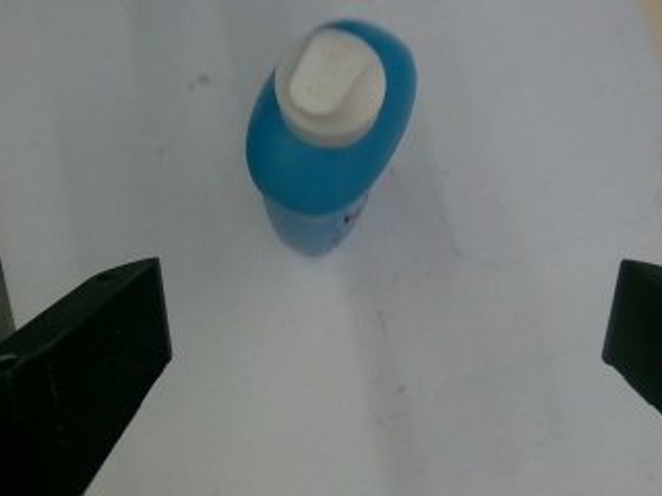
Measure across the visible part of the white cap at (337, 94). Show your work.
Actual span ~ 3.4 cm
Opposite edges: (292, 49), (369, 126)
Apparent span = sqrt((369 - 292)**2 + (126 - 49)**2) = 109 px
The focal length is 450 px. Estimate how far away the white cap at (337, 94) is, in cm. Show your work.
Distance = focal length * actual span / apparent span = 450 * 3.4 / 109 = 14.0 cm
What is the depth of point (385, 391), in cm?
30.4
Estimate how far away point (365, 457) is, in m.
0.296
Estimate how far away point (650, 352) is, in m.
0.084
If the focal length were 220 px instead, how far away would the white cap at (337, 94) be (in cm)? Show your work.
Distance = focal length * actual span / apparent span = 220 * 3.4 / 109 = 6.9 cm
